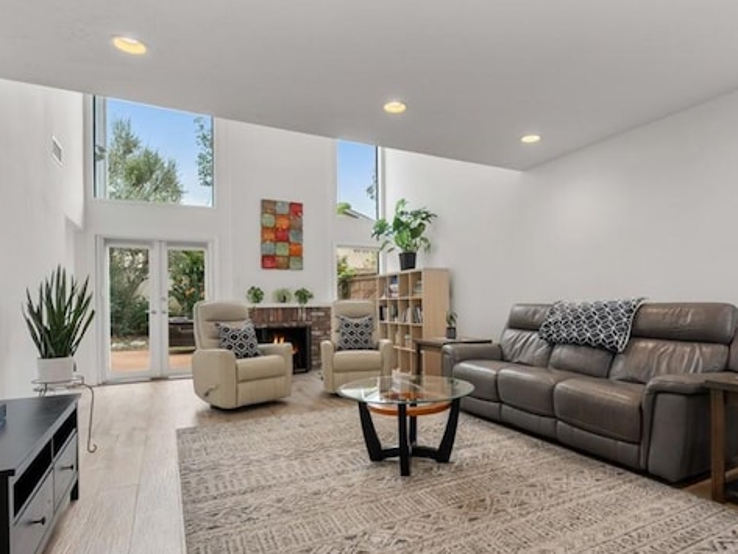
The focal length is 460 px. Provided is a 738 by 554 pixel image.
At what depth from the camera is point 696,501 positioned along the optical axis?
2.13 meters

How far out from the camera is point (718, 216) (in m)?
2.99

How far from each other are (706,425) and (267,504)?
2368 millimetres

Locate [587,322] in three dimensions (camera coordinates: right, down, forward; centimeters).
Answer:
(174, 36, 349)

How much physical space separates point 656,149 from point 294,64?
276 cm

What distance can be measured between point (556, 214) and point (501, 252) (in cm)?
84

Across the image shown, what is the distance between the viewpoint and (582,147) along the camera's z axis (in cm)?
406

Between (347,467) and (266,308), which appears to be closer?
(347,467)

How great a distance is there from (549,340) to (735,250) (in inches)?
57.9

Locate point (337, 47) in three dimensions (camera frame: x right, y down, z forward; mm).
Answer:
(-153, -1210, 2491)

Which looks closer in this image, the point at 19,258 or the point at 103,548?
the point at 103,548

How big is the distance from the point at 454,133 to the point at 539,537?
2.93 metres

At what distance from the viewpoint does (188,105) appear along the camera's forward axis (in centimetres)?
323

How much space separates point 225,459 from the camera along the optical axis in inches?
118

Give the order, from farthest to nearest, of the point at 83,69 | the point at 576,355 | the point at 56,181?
the point at 56,181 > the point at 576,355 > the point at 83,69

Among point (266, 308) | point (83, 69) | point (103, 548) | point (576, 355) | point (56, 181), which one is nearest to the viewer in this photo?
point (103, 548)

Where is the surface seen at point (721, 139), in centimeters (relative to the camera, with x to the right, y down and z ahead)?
(243, -94, 299)

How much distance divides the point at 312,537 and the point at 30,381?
8.67ft

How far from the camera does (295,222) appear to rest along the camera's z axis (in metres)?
7.06

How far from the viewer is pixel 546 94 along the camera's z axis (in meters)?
2.99

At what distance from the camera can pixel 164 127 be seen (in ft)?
21.7

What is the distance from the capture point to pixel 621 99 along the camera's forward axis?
3045mm

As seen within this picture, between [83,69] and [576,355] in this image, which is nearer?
[83,69]
